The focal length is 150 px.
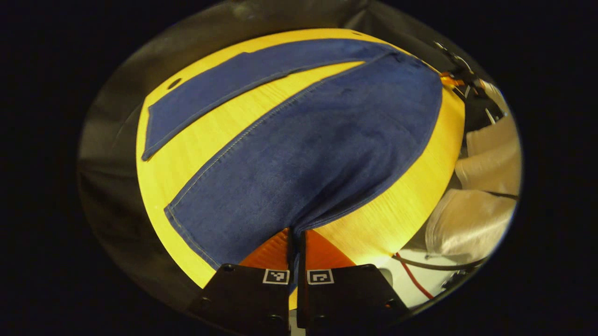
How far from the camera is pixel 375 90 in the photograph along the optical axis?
0.19 m

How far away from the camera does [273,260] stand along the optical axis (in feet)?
0.27

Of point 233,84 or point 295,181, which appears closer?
point 295,181

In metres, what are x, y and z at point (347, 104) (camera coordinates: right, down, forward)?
(0.065, -0.100, 0.173)

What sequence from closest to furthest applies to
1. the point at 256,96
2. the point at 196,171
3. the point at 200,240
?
the point at 200,240 < the point at 196,171 < the point at 256,96

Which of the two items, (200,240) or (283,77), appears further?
(283,77)

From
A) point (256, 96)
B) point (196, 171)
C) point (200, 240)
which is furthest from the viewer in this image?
point (256, 96)

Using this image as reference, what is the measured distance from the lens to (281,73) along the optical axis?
19.8 centimetres

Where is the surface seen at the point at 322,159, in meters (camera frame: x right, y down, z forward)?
(0.024, -0.013, 0.146)

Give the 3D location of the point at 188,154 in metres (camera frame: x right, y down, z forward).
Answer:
(-0.145, -0.025, 0.155)

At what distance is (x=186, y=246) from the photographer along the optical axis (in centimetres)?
11.8

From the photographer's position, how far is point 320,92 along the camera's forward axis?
0.18 meters

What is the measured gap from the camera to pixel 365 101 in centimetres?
17.6

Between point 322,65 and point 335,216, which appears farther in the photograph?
point 322,65

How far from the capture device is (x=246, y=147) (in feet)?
0.50

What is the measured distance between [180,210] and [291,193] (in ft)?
0.44

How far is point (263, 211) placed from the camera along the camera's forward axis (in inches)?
5.06

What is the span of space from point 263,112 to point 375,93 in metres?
0.18

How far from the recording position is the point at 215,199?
0.436 ft

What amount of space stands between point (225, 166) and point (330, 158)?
109 millimetres

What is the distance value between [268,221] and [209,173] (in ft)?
0.28

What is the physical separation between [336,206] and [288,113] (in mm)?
129

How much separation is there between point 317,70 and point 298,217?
264mm
